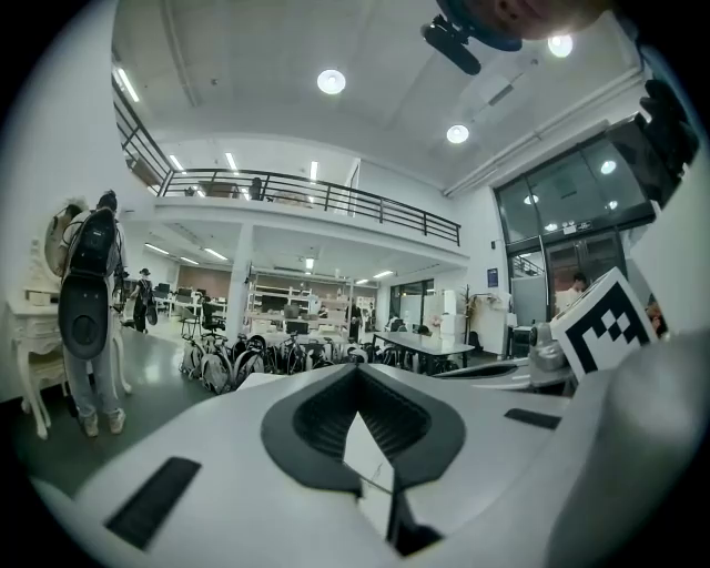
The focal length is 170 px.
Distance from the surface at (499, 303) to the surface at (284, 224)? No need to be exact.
4.75 meters
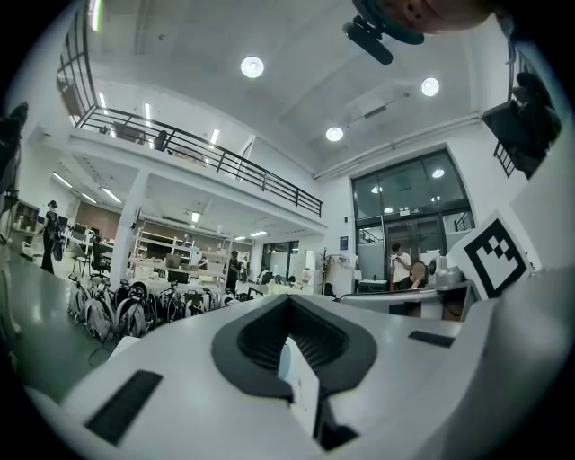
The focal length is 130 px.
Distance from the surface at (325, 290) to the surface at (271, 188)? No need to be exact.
3.59 meters
